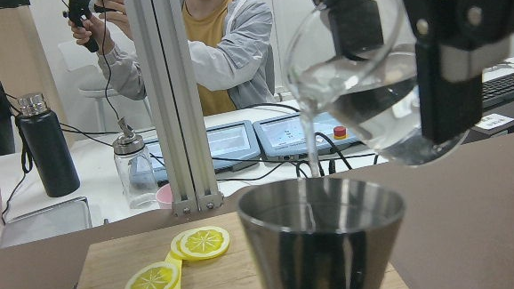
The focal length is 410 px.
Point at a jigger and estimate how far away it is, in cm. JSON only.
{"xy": [321, 235], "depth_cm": 10.7}
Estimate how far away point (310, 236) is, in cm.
10.7
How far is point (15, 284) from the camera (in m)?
0.489
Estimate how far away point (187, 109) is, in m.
0.531
